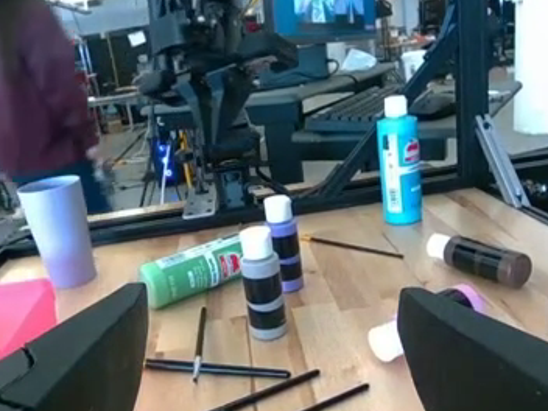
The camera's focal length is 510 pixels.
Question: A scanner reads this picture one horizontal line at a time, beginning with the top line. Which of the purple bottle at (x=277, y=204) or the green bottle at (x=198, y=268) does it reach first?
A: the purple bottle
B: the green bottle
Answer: A

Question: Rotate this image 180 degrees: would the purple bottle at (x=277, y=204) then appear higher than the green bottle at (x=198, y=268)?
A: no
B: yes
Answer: A

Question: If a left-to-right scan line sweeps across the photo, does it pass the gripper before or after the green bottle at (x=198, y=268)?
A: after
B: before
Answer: A

